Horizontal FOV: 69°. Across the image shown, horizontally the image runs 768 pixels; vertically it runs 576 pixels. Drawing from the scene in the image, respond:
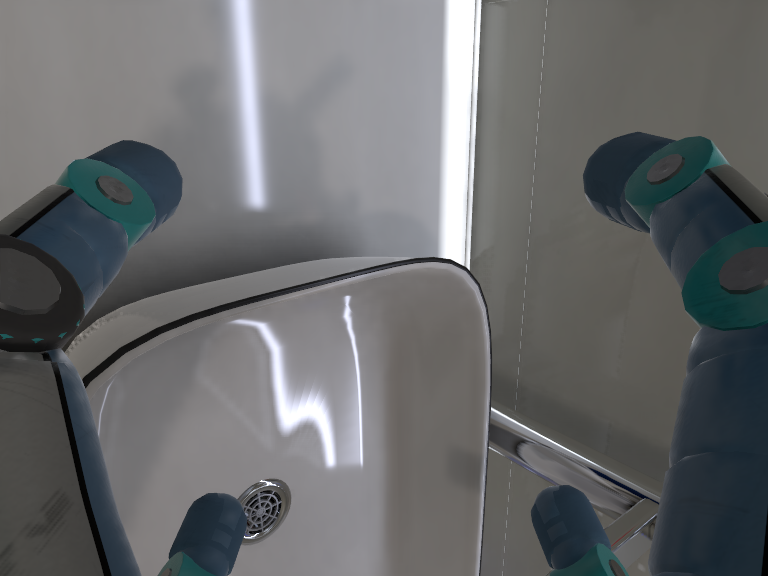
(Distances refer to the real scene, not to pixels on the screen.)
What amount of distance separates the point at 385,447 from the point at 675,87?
408mm

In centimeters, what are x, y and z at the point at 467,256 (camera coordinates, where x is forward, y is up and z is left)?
(63.0, 3.5, -9.3)

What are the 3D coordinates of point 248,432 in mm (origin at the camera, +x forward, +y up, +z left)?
(468, -120, 113)

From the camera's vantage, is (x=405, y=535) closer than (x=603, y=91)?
No

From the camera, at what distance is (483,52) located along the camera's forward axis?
0.559 meters

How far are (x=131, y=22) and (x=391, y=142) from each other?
9.32 inches

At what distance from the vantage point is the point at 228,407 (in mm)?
449

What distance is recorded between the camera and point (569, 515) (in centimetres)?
13.5

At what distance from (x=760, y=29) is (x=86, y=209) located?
0.458 m

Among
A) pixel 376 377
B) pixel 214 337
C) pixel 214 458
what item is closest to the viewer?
pixel 214 337

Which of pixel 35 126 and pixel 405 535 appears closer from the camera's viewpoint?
pixel 35 126

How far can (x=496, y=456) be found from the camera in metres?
0.669

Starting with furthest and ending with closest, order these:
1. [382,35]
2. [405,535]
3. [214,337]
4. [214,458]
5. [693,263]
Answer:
[405,535] → [382,35] → [214,458] → [214,337] → [693,263]

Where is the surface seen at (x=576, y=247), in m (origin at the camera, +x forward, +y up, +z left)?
(0.527, 0.038, -0.180)

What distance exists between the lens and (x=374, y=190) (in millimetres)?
523

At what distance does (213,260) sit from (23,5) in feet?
0.641

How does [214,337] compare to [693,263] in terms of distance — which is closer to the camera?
[693,263]

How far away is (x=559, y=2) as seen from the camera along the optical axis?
48.8 cm

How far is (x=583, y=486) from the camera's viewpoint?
18.44 inches

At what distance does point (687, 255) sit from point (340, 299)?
1.398 ft

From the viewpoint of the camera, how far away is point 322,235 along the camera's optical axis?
19.59 inches

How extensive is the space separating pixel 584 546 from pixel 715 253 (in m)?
0.091

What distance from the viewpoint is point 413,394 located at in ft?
1.767
